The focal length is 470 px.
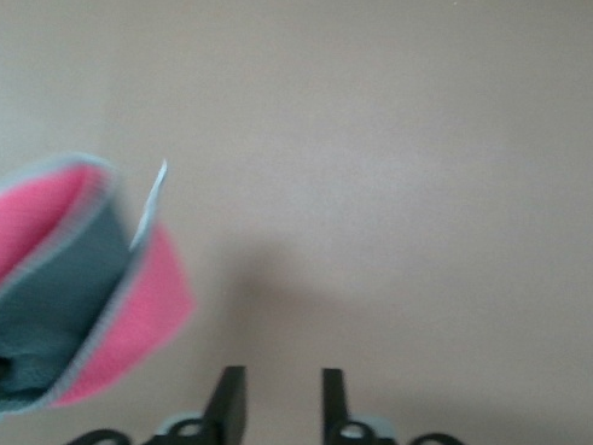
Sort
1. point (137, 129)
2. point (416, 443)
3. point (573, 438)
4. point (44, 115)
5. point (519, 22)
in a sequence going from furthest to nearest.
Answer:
point (44, 115), point (137, 129), point (519, 22), point (573, 438), point (416, 443)

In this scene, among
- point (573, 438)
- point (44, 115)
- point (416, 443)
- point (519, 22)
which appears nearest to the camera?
point (416, 443)

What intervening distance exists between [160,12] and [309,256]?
353 mm

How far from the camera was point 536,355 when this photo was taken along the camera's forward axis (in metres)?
0.421

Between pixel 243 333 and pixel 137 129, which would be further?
pixel 137 129

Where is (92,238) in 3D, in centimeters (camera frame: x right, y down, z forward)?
(-12.8, 1.0, 29.8)

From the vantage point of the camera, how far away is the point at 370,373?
1.511 ft

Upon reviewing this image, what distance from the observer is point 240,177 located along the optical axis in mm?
522

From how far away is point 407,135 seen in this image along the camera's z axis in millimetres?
476

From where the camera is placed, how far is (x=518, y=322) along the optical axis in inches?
16.85

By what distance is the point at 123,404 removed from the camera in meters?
0.529

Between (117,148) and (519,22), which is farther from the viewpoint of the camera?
(117,148)

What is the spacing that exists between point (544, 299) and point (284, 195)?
0.276 metres

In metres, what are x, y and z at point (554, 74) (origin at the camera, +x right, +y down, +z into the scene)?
(0.251, -0.145, 0.442)

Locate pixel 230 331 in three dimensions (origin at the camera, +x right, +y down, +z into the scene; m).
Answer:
(-0.071, 0.117, 0.506)

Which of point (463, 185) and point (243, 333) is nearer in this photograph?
point (463, 185)

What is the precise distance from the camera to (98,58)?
23.34 inches

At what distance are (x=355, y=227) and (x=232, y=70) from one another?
23.2cm

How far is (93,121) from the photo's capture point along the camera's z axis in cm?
58.4

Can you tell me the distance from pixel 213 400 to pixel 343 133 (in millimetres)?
395

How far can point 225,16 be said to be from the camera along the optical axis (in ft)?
1.803

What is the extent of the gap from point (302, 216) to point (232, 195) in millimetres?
84

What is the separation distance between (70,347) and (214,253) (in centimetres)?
21.8
